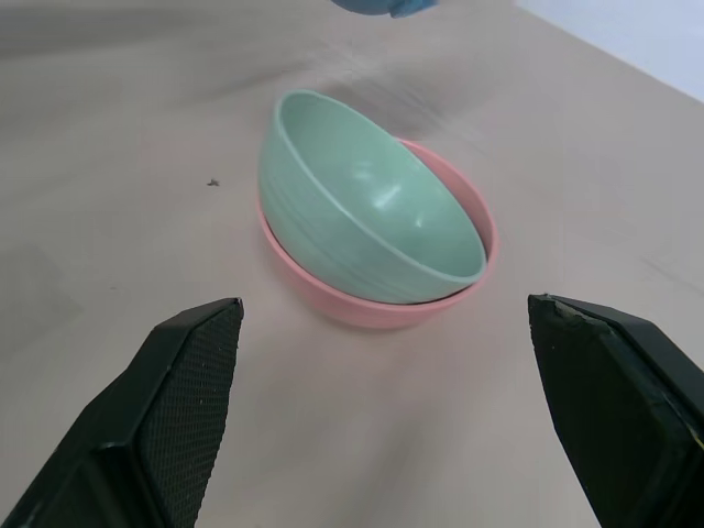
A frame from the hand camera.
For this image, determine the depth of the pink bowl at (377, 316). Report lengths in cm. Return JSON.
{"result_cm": 20.4}

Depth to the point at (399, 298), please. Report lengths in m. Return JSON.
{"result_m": 0.194}

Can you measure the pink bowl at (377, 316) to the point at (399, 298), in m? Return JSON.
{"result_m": 0.016}

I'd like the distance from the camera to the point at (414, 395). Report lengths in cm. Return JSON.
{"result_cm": 21.8}

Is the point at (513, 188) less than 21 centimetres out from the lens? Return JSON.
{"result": false}

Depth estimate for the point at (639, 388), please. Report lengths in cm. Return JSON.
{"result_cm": 6.2}

